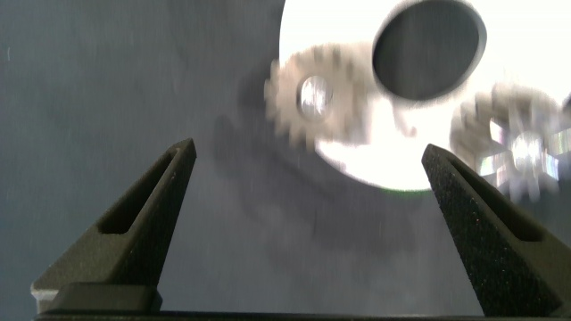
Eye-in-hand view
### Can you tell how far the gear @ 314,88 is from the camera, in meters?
0.140 m

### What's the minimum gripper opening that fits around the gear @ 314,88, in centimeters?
5.3 cm

